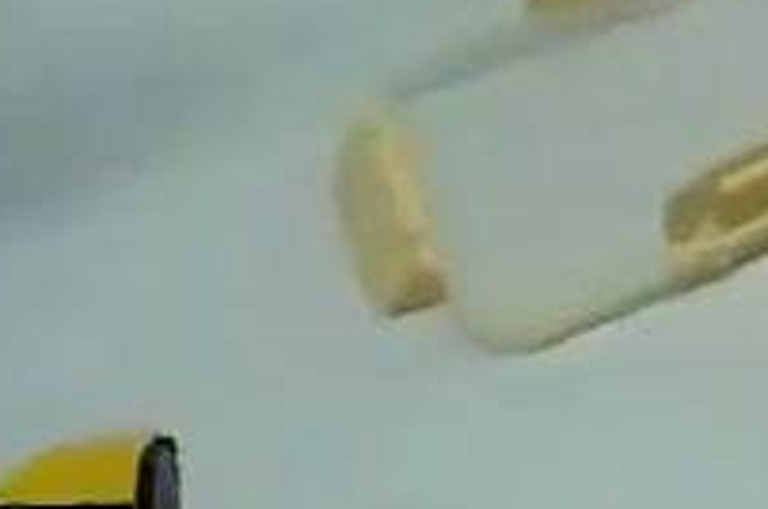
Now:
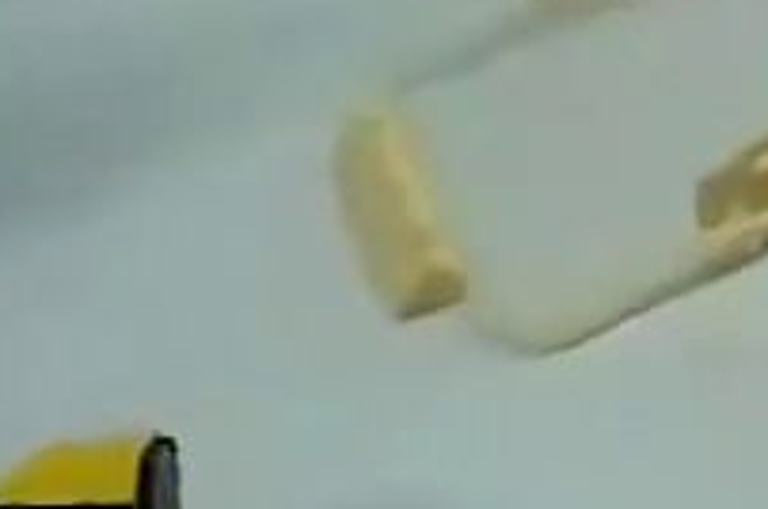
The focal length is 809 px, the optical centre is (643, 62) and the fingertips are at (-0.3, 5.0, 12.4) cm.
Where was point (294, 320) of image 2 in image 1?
[288, 319]
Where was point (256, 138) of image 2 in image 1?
[261, 144]
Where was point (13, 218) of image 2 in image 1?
[24, 215]
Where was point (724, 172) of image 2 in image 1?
[691, 190]
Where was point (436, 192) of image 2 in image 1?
[426, 197]
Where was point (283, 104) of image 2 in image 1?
[286, 110]
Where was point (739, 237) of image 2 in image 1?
[709, 253]
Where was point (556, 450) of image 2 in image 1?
[529, 445]
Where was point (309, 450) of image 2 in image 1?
[296, 441]
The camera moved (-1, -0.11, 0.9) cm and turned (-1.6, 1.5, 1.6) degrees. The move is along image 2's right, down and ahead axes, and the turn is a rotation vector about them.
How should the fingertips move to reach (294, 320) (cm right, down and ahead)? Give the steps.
Same point in image 1: (288, 319)
Lens distortion: too large to triangulate
Depth by eye ≈ 18.9 cm
Right of the camera ≈ -9.1 cm
Down from the camera ≈ 6.7 cm
From the fingertips = (right, down, depth) - fingertips = (-9.1, 6.7, 18.9) - (-0.3, 5.0, 12.4) = (-8.8, 1.7, 6.5) cm
Between the fingers? no
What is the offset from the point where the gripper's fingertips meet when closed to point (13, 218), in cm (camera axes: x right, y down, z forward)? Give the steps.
Same point in image 1: (24, 215)
Lens distortion: too large to triangulate
Depth by eye ≈ 20.7 cm
Right of the camera ≈ -21.3 cm
Down from the camera ≈ 5.3 cm
From the fingertips = (right, down, depth) - fingertips = (-21.3, 5.3, 20.7) - (-0.3, 5.0, 12.4) = (-21.0, 0.3, 8.3) cm
Between the fingers? no
